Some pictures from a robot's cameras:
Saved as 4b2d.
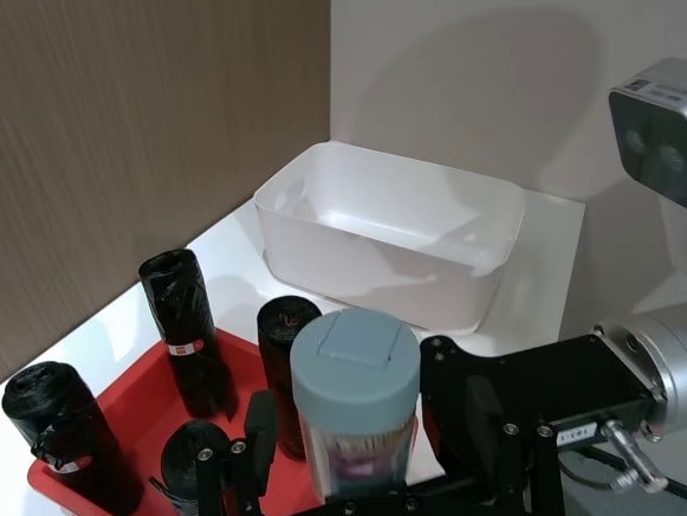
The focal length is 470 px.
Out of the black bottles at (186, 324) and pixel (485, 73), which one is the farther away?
pixel (485, 73)
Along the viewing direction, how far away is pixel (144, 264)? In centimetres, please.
37.6
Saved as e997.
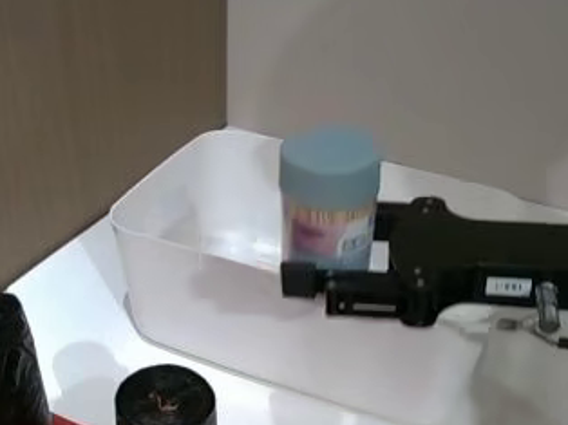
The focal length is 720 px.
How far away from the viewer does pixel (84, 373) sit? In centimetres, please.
56.0
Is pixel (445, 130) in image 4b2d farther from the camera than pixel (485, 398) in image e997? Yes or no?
Yes
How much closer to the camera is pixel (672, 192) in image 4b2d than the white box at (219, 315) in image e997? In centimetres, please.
36.6
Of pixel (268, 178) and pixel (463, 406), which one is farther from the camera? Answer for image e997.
pixel (268, 178)
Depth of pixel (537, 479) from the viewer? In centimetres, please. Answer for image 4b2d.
14.5
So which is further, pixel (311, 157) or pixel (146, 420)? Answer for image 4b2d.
pixel (311, 157)
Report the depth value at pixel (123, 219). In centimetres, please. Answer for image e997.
56.1
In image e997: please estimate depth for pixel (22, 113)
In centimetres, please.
62.0
